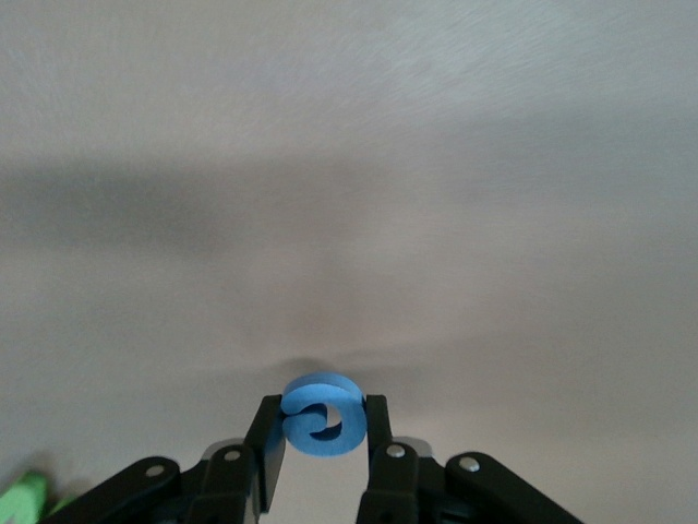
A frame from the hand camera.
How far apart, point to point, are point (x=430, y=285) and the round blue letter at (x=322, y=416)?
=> I get 0.063 m.
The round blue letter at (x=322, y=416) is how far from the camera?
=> Roughly 0.148 m.
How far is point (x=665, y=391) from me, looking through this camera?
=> Looks like 0.188 m.
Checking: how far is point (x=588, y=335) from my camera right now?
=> Depth: 0.176 m.
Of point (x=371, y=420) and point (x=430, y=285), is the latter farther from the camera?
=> yep
